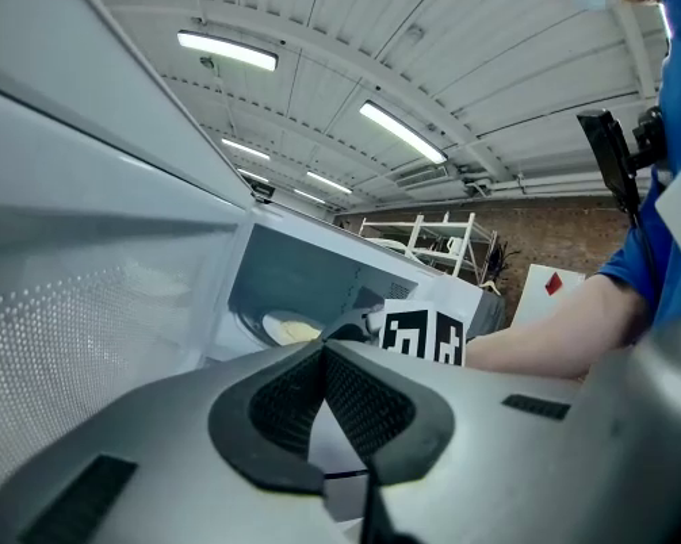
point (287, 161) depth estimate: 3.85 m
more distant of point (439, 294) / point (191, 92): Point (191, 92)
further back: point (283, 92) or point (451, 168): Point (451, 168)
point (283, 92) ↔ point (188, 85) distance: 1.91 m
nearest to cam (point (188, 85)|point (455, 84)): Point (455, 84)
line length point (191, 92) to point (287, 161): 2.36 m
